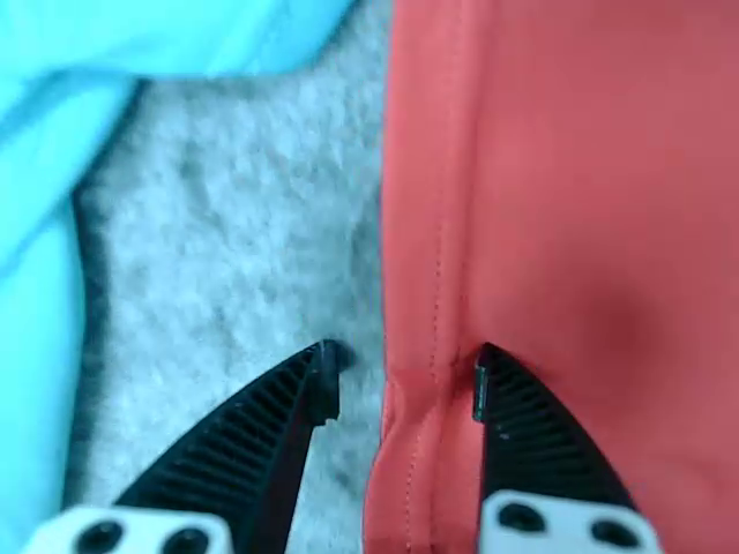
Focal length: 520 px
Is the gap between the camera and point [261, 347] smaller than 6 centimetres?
No

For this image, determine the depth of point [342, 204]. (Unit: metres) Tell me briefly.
In this image, the depth of point [342, 204] is roughly 0.11 metres.

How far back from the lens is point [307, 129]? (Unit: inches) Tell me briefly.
Relative to the camera, point [307, 129] sits at a depth of 4 inches.

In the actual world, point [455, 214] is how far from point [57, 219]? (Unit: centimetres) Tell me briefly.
The distance of point [455, 214] from point [57, 219] is about 8 centimetres.

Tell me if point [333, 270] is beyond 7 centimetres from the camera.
Yes

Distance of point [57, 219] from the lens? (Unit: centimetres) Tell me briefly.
The range from the camera to point [57, 219] is 11 centimetres.

